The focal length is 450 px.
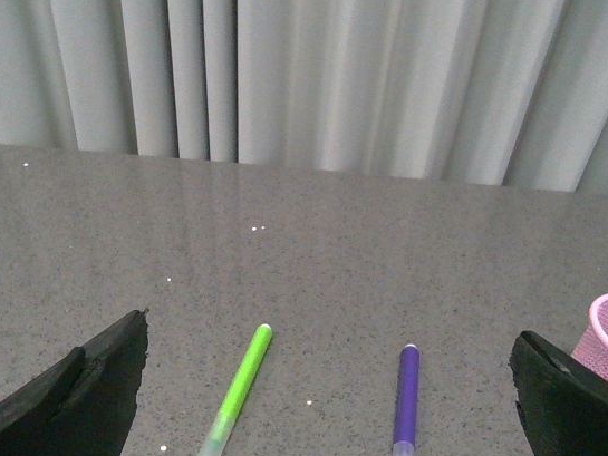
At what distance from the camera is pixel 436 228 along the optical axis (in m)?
0.594

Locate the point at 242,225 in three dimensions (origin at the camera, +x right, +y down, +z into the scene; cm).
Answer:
(-7.9, -0.3, 57.1)

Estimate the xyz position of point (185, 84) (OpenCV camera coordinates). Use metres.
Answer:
(-0.177, -0.214, 0.660)

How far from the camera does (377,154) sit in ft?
2.402

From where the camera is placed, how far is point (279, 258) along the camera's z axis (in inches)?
20.28

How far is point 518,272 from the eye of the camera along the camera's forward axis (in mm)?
516

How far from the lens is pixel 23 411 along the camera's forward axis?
0.218 ft

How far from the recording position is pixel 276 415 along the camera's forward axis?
33.6 centimetres

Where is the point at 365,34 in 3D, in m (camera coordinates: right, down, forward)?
(0.085, -0.269, 0.623)

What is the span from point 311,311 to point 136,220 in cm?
27.3

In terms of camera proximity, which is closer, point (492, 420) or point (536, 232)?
point (492, 420)

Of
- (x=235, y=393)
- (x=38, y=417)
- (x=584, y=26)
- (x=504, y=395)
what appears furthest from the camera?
(x=584, y=26)

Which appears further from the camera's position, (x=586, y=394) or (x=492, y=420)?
(x=492, y=420)

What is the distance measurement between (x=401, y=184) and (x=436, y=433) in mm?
439

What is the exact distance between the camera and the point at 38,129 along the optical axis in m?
0.747

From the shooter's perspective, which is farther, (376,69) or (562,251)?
(376,69)

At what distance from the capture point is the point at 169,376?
1.181ft

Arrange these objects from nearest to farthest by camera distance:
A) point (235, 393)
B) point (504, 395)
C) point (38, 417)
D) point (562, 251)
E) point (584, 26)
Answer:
point (38, 417) → point (235, 393) → point (504, 395) → point (562, 251) → point (584, 26)

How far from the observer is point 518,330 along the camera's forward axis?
43.4cm

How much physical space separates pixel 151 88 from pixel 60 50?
0.135 metres

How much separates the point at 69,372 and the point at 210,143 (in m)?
0.665

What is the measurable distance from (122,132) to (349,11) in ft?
1.344
